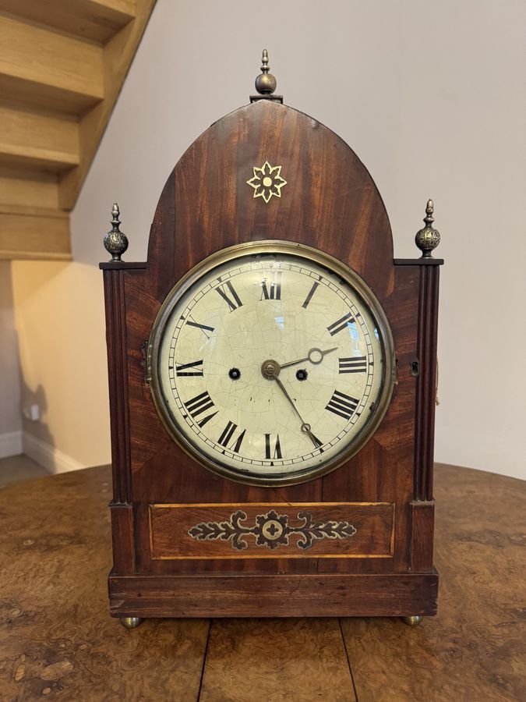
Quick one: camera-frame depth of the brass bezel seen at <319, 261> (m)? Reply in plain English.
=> From the look of it, the brass bezel seen at <319, 261> is 0.540 m from the camera.
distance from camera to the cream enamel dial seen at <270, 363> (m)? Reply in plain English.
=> The photo places the cream enamel dial seen at <270, 363> at a depth of 0.545 m.
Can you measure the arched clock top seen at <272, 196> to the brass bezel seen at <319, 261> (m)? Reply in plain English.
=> Between the arched clock top seen at <272, 196> and the brass bezel seen at <319, 261>, the distance is 0.070 m.
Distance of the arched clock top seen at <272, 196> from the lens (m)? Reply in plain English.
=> The distance between the lens and the arched clock top seen at <272, 196> is 0.545 m.
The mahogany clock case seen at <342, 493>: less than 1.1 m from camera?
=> Yes
